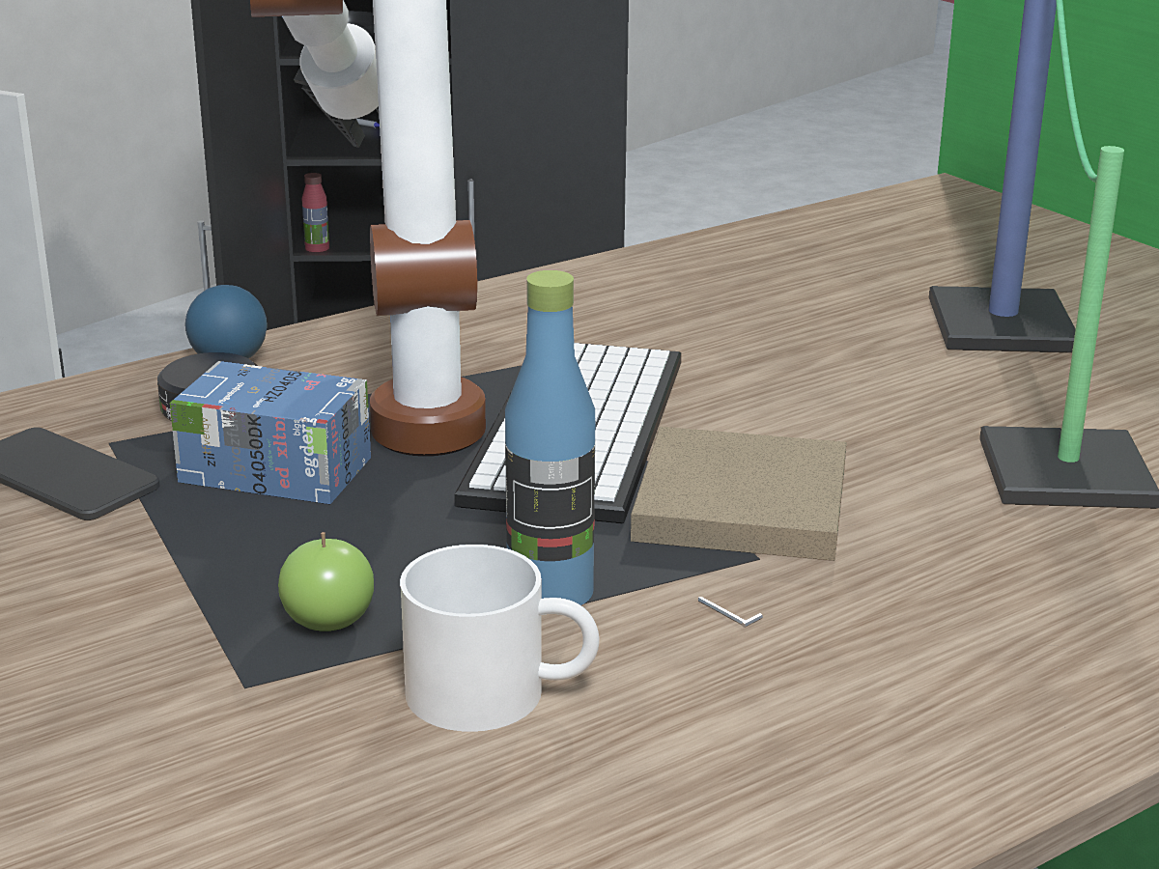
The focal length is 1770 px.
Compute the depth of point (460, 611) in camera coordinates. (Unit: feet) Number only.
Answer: 4
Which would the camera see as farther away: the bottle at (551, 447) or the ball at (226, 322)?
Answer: ball
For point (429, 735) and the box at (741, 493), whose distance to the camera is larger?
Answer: box at (741, 493)
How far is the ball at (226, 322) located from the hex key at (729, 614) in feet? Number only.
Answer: 2
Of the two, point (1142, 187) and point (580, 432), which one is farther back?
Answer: point (1142, 187)
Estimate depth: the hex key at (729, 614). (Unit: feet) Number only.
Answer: 4
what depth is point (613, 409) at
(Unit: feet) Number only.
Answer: 5
